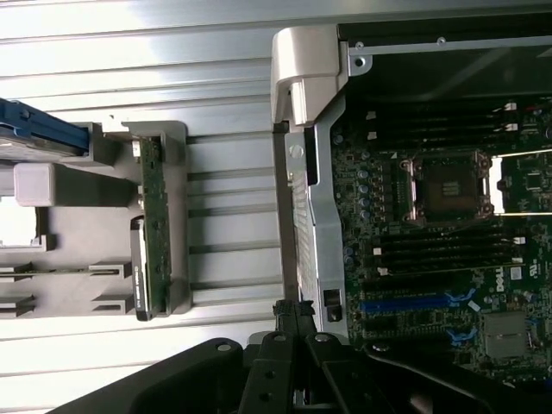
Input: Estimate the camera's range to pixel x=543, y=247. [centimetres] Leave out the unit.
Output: 35.8
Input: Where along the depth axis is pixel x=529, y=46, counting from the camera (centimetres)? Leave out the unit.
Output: 21.2
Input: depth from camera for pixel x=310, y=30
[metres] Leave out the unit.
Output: 0.198
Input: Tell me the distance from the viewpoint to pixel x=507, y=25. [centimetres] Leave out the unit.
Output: 20.3
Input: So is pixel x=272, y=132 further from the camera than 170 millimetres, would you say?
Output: yes
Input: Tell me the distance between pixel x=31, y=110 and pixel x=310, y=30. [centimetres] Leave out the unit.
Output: 20.7
